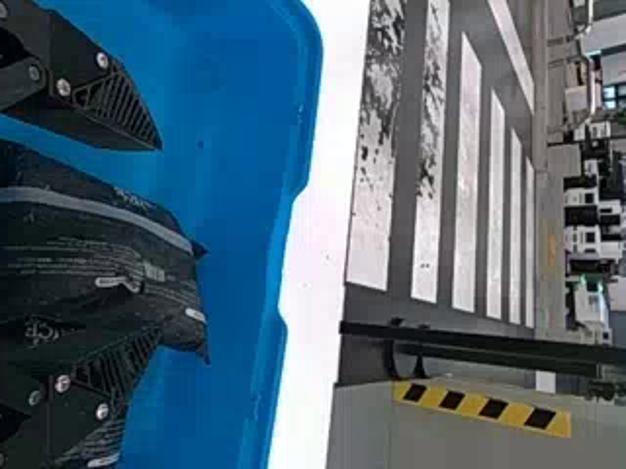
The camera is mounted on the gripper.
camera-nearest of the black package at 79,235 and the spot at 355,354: black package at 79,235
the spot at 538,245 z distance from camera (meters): 5.54
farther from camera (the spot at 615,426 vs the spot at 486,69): spot at 486,69
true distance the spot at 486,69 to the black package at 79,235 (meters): 4.40
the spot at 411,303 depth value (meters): 2.42
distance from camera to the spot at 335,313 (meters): 0.43
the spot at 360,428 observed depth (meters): 1.91
